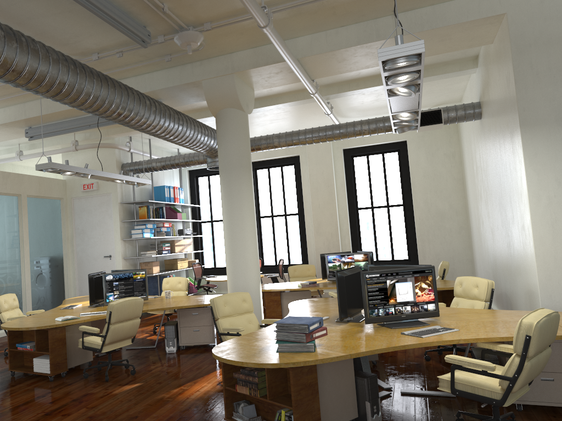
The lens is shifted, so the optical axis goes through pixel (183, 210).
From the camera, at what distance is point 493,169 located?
302 inches

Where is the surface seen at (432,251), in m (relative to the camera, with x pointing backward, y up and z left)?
(-12.14, -1.02, -6.19)

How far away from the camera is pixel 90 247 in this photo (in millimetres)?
12103

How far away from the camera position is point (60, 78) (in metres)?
5.00

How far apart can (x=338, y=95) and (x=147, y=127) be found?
14.2ft

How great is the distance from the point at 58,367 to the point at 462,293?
5306mm

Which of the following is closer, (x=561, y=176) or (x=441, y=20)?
(x=561, y=176)

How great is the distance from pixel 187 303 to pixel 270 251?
13.2 m

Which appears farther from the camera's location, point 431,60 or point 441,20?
point 431,60

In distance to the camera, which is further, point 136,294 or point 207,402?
point 136,294

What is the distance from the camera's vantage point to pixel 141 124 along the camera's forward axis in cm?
670

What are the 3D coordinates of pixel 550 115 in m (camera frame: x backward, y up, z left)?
(-5.53, 1.07, -4.16)

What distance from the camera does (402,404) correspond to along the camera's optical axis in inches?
184

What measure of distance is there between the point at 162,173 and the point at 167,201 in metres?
1.33

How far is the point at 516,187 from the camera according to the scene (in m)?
6.15

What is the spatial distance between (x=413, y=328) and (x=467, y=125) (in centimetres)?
736

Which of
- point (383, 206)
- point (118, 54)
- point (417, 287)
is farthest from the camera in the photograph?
point (383, 206)

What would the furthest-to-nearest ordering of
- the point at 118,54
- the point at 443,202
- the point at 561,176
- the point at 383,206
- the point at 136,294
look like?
the point at 383,206, the point at 443,202, the point at 136,294, the point at 118,54, the point at 561,176

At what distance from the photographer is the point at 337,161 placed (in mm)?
13176

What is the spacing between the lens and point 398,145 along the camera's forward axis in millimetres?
12725

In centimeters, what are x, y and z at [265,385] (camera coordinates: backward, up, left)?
(-406, -146, -68)

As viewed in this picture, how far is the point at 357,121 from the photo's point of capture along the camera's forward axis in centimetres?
912

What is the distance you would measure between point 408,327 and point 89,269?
28.6ft
